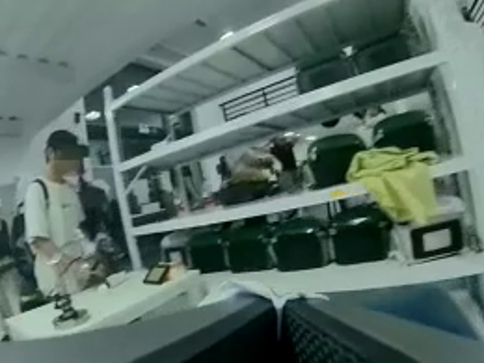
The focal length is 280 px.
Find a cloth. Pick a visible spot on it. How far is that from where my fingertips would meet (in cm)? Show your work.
Where the fingertips would meet: pixel (266, 288), depth ≈ 10.7 cm
Cloth: pixel (395, 177), depth ≈ 100.6 cm
Forward = object depth - fingertip depth = 100.6 - 10.7 = 89.9 cm
Right of the fingertips ≈ 42.6 cm
Down from the fingertips ≈ 2.6 cm
Distance = √(forward² + right² + down²) = √(89.9² + 42.6² + 2.6²) = 99.5 cm
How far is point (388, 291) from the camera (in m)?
0.58
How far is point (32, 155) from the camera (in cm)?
343.8
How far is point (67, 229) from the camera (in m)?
1.30
